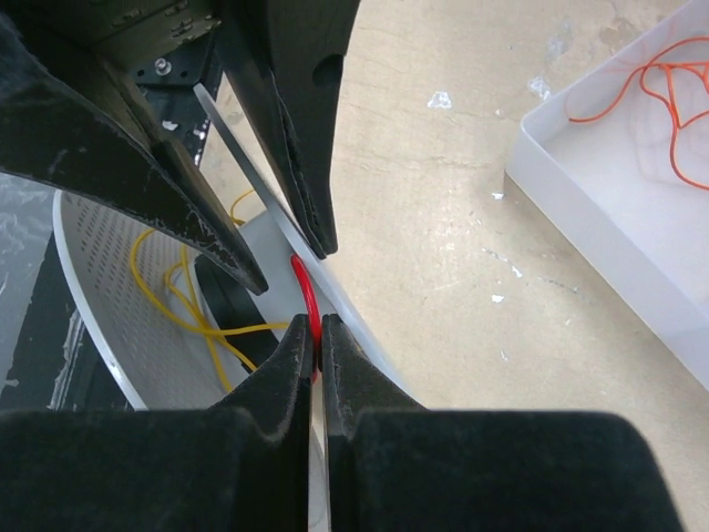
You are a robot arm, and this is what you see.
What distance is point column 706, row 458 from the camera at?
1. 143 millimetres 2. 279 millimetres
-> 2
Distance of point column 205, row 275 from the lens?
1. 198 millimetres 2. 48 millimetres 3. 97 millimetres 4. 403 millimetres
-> 1
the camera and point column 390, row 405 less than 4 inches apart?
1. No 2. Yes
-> 2
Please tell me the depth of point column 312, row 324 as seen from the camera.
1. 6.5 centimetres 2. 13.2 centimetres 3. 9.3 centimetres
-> 2
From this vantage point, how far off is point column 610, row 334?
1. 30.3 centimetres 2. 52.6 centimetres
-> 1
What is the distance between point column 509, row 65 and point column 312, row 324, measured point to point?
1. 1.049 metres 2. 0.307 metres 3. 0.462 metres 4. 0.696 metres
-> 2
